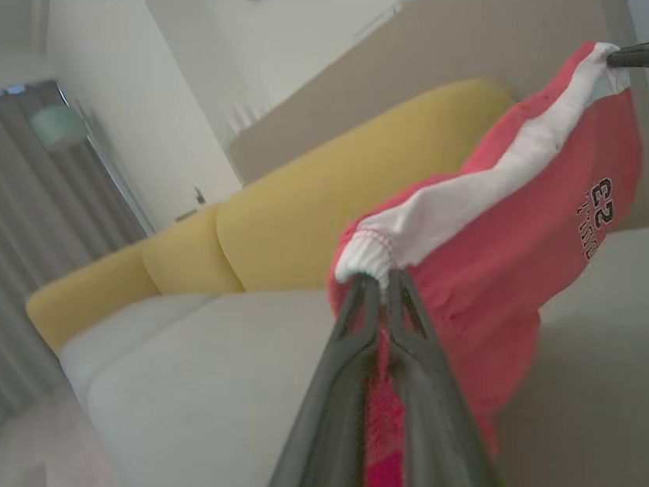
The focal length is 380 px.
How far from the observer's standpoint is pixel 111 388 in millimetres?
1019

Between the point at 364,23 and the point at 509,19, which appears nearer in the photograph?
the point at 509,19

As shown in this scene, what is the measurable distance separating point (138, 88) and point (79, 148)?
1407 mm

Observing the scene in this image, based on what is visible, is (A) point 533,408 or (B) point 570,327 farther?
(B) point 570,327

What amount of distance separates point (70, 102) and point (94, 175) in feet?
1.884

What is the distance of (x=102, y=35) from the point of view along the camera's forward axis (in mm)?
2208

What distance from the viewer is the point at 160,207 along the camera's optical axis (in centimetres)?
278.3

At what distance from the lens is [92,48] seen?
2.380 metres

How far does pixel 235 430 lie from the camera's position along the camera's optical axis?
0.543 metres

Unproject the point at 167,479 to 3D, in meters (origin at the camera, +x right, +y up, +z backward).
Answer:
(-0.210, -0.319, -0.535)

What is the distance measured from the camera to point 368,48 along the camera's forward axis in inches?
40.05

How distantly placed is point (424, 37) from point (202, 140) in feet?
4.278

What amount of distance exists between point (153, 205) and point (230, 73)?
137.7 centimetres

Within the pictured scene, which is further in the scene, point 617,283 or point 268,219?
point 268,219

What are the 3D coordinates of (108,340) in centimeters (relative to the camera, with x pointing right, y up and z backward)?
(-86.9, -39.5, -166.5)

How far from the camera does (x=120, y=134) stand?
267.7cm

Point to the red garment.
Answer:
(545,250)

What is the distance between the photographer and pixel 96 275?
241.6 cm
